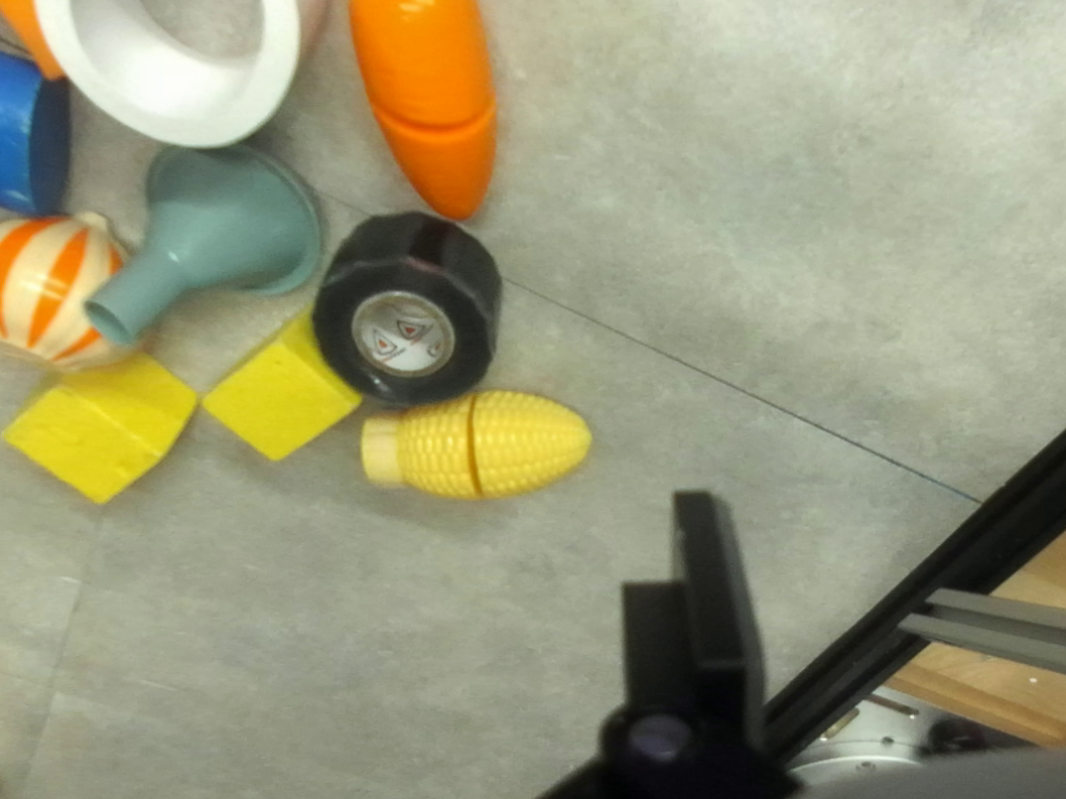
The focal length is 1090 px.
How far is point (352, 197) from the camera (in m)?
0.34
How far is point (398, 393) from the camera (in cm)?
35.5
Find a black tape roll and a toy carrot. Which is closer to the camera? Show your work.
Black tape roll: at (411, 289), depth ≈ 32.4 cm
Toy carrot: at (411, 2), depth ≈ 27.1 cm
Depths: 27.1 < 32.4
Closer to the camera: toy carrot
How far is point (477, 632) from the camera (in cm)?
48.8
